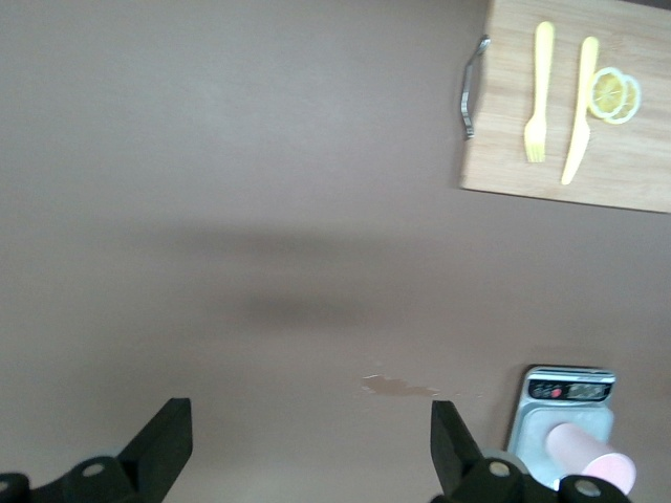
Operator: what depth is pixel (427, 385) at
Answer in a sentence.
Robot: Looking through the camera, pixel (427, 385) is about 57.2 cm away.
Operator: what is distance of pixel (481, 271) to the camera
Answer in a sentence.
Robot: Along the camera's viewing axis, pixel (481, 271) is 54.5 cm out.
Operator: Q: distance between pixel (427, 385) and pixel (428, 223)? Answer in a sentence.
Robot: The actual distance between pixel (427, 385) and pixel (428, 223) is close to 23.0 cm.
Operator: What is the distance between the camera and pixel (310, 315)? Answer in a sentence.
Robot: Pixel (310, 315) appears at a camera distance of 52.4 cm.
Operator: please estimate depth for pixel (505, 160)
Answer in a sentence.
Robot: Along the camera's viewing axis, pixel (505, 160) is 50.4 cm out.
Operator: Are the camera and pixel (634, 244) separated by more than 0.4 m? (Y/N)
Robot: Y
